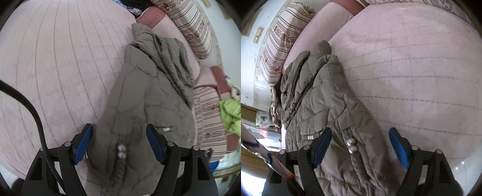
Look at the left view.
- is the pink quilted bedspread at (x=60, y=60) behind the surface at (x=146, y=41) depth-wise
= No
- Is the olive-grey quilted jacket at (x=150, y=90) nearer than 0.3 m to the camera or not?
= Yes
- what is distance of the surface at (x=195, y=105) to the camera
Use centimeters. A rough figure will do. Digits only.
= 72
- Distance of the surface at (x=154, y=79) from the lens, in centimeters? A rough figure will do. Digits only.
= 20
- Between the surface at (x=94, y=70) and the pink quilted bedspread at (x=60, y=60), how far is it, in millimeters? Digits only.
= 60
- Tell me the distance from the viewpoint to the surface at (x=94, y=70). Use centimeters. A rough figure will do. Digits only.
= 14
